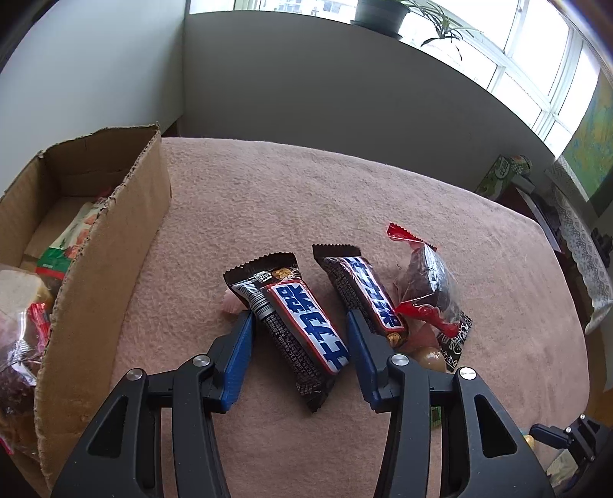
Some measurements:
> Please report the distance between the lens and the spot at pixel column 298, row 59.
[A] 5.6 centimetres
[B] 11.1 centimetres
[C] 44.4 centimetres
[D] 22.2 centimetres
C
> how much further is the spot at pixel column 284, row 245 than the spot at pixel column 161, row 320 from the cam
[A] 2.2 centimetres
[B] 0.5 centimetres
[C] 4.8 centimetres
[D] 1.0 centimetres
C
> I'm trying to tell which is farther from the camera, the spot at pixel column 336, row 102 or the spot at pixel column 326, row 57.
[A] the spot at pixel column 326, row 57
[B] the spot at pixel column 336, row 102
B
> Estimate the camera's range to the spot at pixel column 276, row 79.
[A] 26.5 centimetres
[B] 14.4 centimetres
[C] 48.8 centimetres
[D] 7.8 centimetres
C
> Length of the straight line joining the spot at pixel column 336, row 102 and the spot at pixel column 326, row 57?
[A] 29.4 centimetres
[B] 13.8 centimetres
B
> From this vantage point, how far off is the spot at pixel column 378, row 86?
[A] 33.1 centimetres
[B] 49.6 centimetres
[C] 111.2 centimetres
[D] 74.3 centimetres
B
